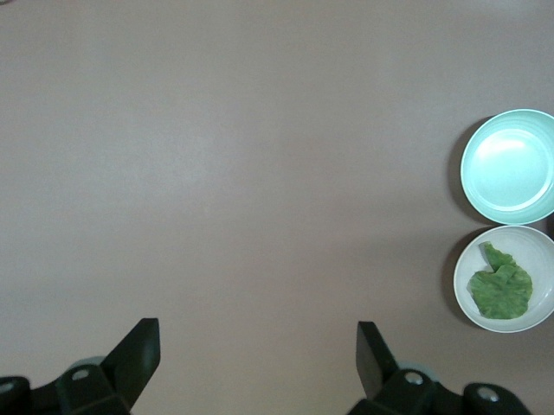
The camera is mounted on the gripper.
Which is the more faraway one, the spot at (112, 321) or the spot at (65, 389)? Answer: The spot at (112, 321)
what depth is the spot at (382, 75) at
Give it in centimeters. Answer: 58.6 centimeters
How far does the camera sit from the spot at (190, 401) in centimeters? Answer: 65.7 centimeters
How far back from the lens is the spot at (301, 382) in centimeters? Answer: 64.7 centimeters
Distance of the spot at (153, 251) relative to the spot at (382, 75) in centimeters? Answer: 52.3 centimeters
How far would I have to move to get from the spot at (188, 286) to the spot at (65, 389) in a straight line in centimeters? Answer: 55.2 centimeters
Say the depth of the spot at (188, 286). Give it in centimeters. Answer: 63.4 centimeters
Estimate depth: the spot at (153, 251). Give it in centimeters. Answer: 62.8 centimeters
